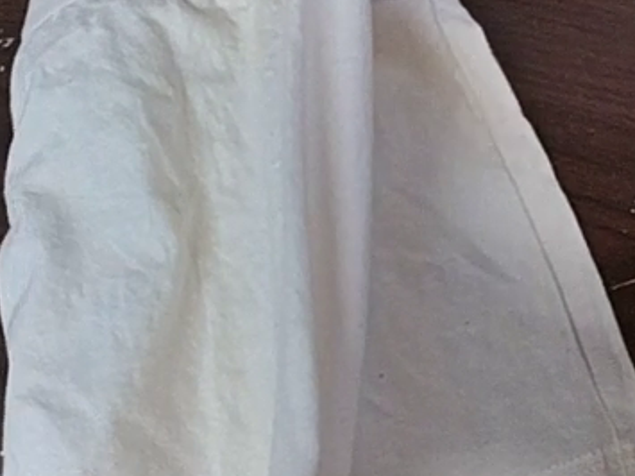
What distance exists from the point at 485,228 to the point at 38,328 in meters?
0.130

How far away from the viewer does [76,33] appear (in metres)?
0.180

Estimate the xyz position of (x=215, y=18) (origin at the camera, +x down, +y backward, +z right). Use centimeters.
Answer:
(-7.0, -18.3, -3.2)

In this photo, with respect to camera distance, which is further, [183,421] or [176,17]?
[176,17]

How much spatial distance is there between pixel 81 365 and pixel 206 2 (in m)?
0.118

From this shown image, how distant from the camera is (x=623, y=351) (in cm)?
15.5

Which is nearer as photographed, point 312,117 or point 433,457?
point 312,117

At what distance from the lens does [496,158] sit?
17.2 centimetres

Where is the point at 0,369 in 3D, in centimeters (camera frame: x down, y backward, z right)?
(4.6, -18.9, -11.0)

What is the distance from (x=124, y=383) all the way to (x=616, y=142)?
0.524ft

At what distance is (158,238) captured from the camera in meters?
0.164

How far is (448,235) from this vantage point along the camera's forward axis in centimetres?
17.1

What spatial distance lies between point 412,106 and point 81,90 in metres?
0.102

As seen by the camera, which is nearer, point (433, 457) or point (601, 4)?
point (433, 457)

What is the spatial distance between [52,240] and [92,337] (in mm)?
32

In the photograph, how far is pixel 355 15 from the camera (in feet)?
0.450

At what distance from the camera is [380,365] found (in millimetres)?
166

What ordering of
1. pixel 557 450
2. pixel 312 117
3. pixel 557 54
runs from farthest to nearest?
pixel 557 54, pixel 557 450, pixel 312 117

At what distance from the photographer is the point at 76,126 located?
17.5 cm

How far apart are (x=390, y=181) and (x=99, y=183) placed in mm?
85

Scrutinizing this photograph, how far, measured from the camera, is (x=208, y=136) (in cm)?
17.6

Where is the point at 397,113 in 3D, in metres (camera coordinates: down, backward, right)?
(-0.037, -0.178, 0.024)

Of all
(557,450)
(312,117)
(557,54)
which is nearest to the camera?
(312,117)
